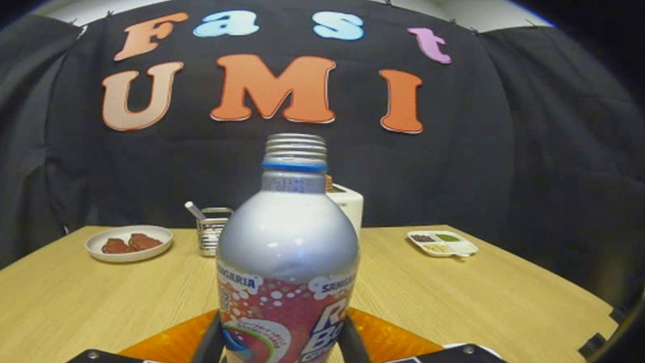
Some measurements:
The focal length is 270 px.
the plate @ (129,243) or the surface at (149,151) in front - the plate @ (129,243)
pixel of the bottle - (287,273)
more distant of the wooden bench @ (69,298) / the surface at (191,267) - the surface at (191,267)
